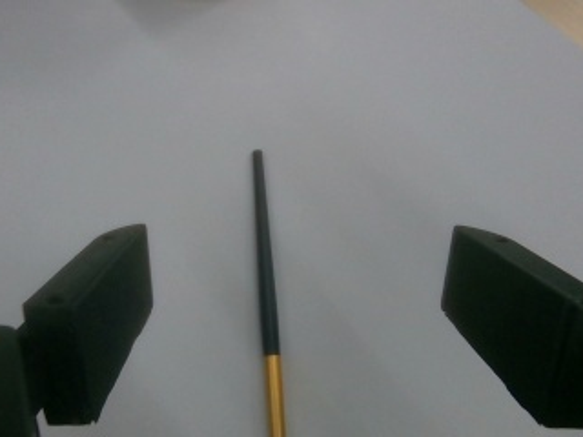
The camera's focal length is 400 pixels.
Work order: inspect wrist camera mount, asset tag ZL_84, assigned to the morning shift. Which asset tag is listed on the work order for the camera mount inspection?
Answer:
Asset tag ZL_84
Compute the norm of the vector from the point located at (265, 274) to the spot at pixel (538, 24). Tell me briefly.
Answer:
Close to 28.5 cm.
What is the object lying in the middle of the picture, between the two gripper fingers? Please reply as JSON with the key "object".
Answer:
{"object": "thin black stick with a gold-coloured lower part, resembling a chopstick"}
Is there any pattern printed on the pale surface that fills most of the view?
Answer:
No, the pale surface looks plain, with only soft shading across it.
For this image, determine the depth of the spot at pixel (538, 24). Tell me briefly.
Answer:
30.7 cm.
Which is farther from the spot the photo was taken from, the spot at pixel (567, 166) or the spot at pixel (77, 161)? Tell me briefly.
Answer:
The spot at pixel (567, 166) lies farther out.
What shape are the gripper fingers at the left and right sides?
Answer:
They are chunky, angular blocks with flat faces.
